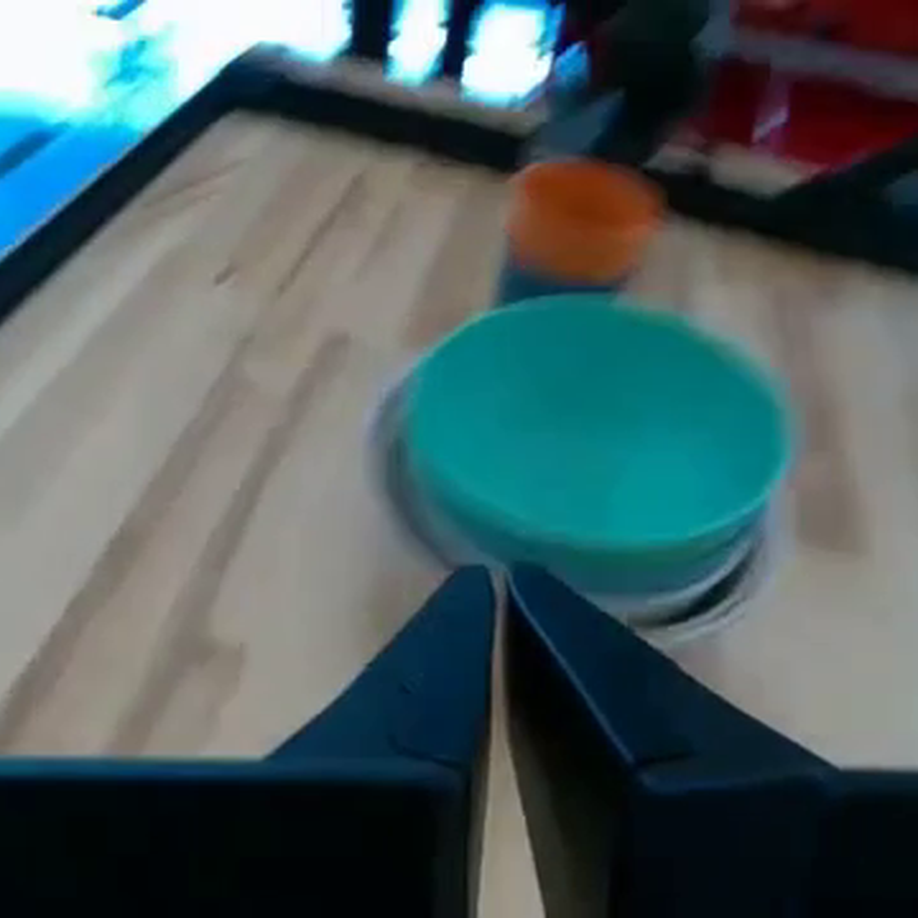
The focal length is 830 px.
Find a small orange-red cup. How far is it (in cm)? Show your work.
Pixel: (587, 207)
Opposite edges: (512, 213), (656, 231)
Apparent span = √((656 - 512)² + (231 - 213)²) = 145 px
Physical span ≈ 8.0 cm
Depth = focal length · physical span / apparent span = 830 · 8.0 / 145 = 45.8 cm
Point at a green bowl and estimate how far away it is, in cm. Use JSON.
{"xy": [597, 422], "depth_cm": 37.7}
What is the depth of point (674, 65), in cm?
64.2
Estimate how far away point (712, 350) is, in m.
0.36
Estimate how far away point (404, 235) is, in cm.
65.8
